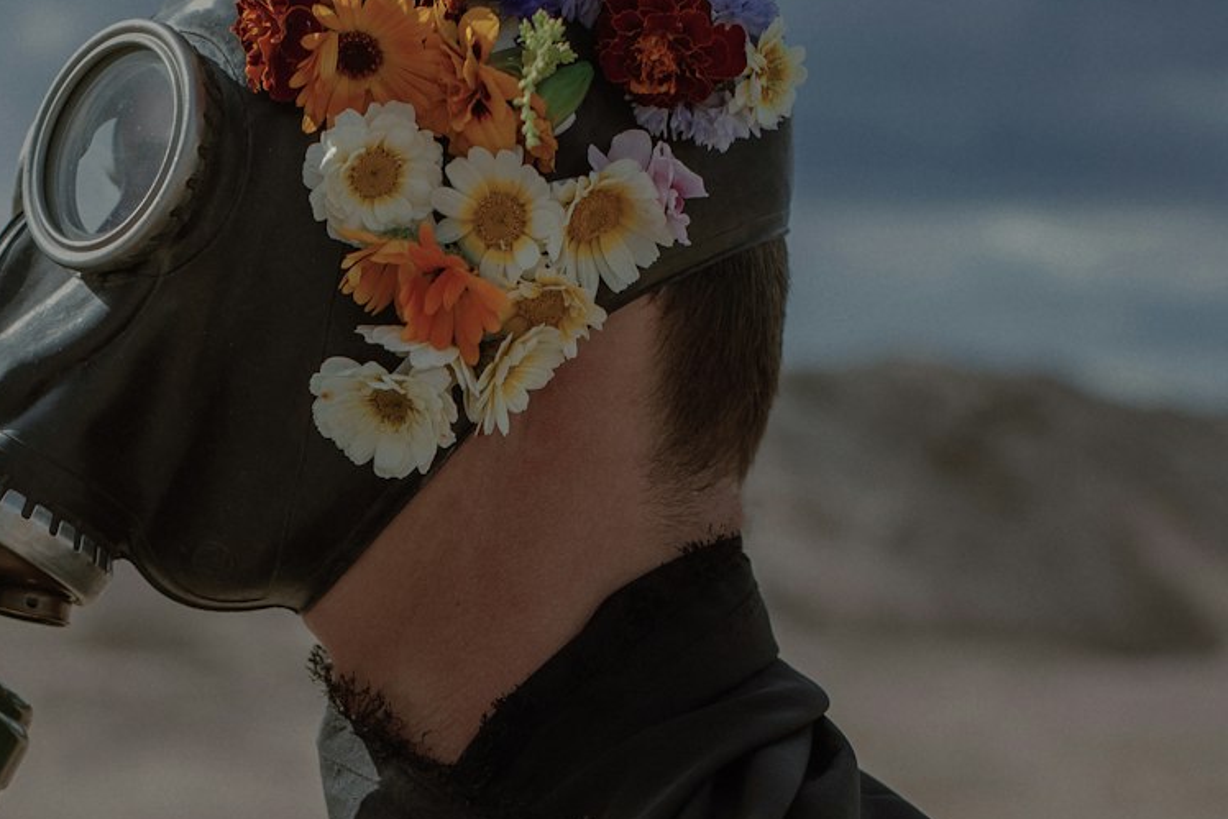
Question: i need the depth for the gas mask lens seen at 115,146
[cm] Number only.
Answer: 87.4

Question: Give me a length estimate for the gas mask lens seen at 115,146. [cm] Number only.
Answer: 7.1

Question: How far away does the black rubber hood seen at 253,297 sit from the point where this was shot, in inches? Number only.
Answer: 33.9

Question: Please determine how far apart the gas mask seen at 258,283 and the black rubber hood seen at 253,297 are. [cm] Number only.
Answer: 0.4

